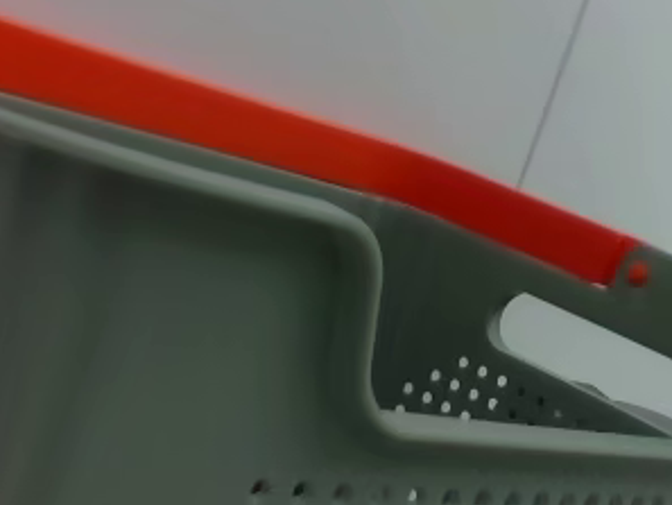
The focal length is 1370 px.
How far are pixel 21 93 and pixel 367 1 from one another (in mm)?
156

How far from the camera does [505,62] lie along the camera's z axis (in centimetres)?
63.3

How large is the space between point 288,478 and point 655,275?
0.30 metres

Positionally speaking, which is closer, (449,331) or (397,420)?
(397,420)

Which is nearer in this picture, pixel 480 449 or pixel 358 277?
pixel 358 277

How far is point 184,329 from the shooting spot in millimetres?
227

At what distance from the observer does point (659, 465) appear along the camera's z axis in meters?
0.33

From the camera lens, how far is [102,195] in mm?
210

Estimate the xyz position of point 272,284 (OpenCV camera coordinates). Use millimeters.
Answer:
(-11, 5, 234)

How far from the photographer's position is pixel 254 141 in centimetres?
54.8

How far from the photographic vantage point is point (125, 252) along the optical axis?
0.707ft

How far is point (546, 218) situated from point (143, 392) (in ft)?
1.15

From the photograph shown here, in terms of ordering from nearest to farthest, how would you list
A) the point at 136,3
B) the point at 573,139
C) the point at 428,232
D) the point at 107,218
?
the point at 107,218 < the point at 136,3 < the point at 428,232 < the point at 573,139

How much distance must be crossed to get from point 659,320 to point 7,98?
9.71 inches

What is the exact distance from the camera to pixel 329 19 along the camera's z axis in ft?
1.84

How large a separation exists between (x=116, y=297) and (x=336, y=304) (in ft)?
0.14

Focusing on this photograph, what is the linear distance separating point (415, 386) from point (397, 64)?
138 millimetres

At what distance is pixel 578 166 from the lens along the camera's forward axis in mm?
692

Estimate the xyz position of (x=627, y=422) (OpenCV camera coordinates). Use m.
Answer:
(0.110, 0.064, 0.512)

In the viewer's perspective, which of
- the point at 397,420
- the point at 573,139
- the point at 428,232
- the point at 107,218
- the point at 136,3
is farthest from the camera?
the point at 573,139

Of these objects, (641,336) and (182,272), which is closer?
(182,272)

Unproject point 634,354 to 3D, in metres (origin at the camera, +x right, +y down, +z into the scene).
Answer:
(0.178, 0.061, 0.811)

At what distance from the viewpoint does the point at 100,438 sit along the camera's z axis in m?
0.23
